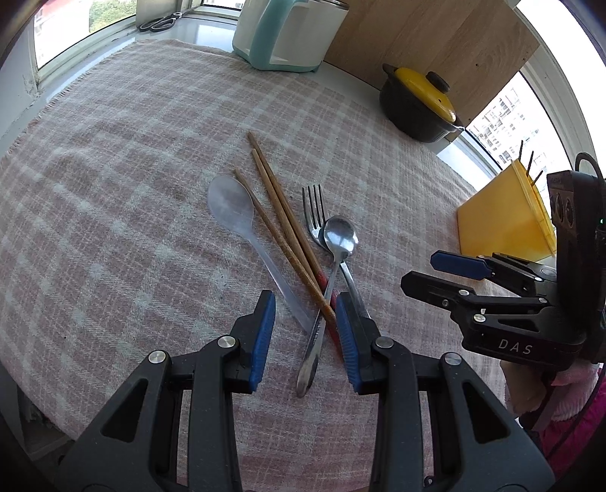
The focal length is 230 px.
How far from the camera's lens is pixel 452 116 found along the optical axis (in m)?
0.32

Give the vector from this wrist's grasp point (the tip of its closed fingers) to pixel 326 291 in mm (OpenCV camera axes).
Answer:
(18, 7, 53)

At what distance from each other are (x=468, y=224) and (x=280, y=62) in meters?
0.38

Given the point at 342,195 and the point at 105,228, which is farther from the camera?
the point at 342,195

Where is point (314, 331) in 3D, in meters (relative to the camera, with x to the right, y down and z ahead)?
(0.008, 0.070, 0.167)

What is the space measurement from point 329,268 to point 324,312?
0.134ft

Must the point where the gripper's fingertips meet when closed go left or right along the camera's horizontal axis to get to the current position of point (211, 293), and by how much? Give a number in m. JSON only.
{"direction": "left", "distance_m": 0.066}

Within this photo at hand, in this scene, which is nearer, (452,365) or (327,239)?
(452,365)

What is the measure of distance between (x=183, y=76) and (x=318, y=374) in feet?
1.25

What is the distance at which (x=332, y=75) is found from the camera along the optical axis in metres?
0.37

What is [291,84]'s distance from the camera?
0.30 metres

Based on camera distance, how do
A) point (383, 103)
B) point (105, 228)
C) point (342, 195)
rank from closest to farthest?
point (105, 228)
point (342, 195)
point (383, 103)

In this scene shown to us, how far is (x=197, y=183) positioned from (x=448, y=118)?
39.7cm

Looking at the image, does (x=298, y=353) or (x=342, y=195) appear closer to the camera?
(x=298, y=353)

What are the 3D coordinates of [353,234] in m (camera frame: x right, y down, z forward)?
(0.048, -0.004, 0.222)

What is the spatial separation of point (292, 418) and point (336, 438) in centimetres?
4.7

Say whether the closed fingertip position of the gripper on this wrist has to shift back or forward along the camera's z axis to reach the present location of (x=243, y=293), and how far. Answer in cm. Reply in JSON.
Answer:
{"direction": "forward", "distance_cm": 3.4}

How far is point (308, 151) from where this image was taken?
0.25 m

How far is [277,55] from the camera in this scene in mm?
272

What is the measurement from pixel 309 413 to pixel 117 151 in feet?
0.94

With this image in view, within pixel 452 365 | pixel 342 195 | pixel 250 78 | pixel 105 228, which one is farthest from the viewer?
pixel 250 78

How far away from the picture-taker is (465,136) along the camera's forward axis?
51.5 cm

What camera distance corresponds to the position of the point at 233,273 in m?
0.17

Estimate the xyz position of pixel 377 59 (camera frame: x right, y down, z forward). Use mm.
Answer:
(156, -378, 366)

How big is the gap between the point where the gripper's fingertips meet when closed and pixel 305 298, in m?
0.05

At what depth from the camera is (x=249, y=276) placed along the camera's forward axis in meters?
0.17

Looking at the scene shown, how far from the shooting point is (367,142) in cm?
29.7
